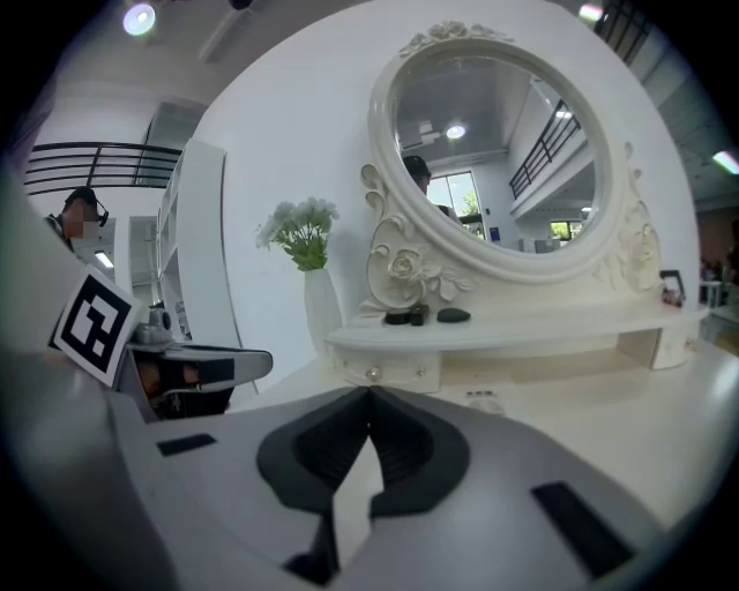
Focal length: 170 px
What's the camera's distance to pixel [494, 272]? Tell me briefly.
It's 25.2 cm away.
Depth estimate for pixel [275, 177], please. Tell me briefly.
Around 49.8 cm.
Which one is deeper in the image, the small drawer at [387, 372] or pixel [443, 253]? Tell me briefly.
Pixel [443, 253].
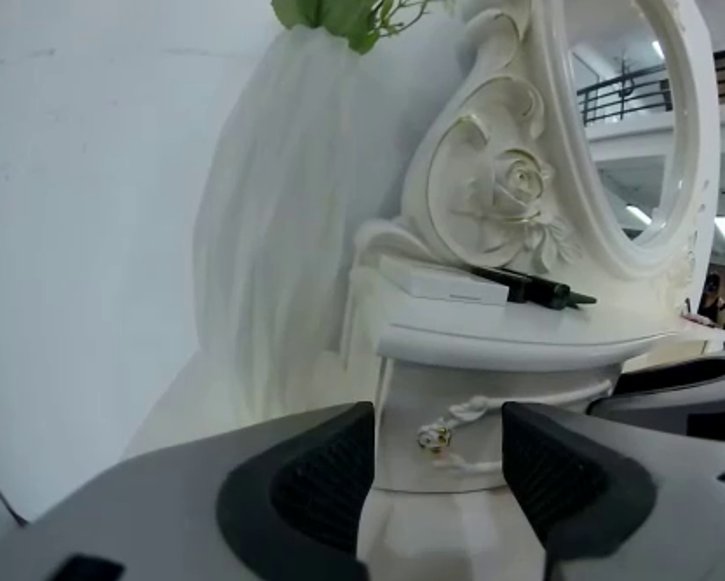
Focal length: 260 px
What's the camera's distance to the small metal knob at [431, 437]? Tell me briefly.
It's 10.2 cm away.
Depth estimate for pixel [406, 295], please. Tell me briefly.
Around 13.2 cm.
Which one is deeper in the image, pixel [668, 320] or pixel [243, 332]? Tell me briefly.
Pixel [668, 320].
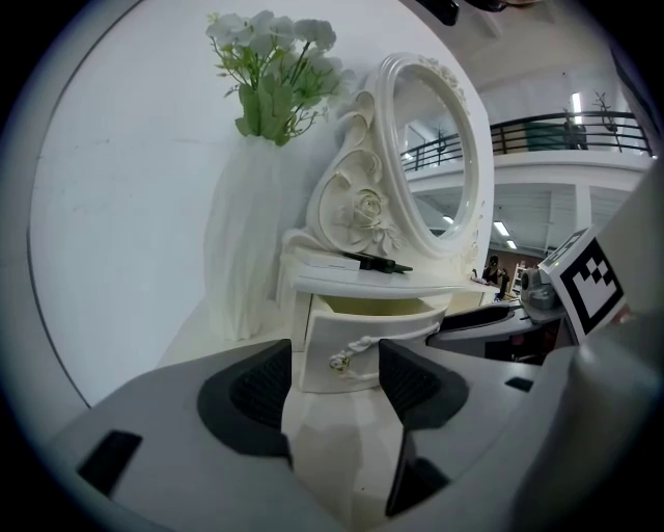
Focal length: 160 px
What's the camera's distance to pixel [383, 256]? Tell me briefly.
It's 30.2 cm away.
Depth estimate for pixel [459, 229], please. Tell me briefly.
Around 43.0 cm.
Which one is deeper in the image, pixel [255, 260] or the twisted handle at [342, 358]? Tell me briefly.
Pixel [255, 260].
